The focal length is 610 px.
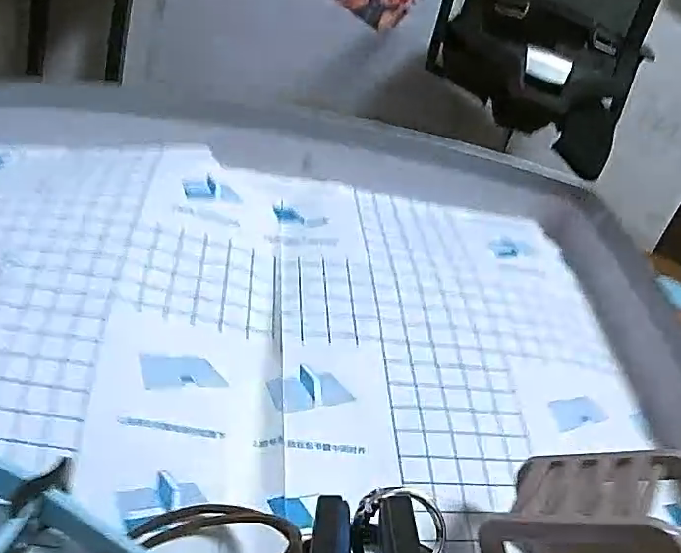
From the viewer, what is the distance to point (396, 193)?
30.3 cm

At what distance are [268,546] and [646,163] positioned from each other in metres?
2.280

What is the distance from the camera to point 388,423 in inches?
7.39

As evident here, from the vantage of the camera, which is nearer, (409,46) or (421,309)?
(421,309)

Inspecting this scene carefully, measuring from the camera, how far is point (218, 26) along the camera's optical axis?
72.03 inches

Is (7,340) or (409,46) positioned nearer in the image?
(7,340)

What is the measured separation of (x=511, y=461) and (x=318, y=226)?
133mm

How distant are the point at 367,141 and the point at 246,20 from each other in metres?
1.740

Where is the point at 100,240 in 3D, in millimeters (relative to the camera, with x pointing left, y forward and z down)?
(91, 218, -16)

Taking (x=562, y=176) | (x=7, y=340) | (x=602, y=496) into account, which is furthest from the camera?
(x=562, y=176)

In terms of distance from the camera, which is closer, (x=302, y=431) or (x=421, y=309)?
(x=302, y=431)

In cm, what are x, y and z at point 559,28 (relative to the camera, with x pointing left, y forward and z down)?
(-51.4, 130.3, -61.0)

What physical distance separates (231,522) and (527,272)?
0.190 m

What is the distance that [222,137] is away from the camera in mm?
284

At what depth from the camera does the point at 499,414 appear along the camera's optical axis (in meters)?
0.201

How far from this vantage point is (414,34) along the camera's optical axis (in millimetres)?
1845

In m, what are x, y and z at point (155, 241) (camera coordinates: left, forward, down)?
(0.071, 0.225, -0.015)

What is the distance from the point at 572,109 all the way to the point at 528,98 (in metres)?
0.135

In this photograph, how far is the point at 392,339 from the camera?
219mm

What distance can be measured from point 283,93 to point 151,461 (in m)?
1.921

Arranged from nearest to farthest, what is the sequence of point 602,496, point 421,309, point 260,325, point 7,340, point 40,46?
1. point 602,496
2. point 7,340
3. point 260,325
4. point 421,309
5. point 40,46

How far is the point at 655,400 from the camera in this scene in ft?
0.723

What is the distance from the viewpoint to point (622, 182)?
2084 mm
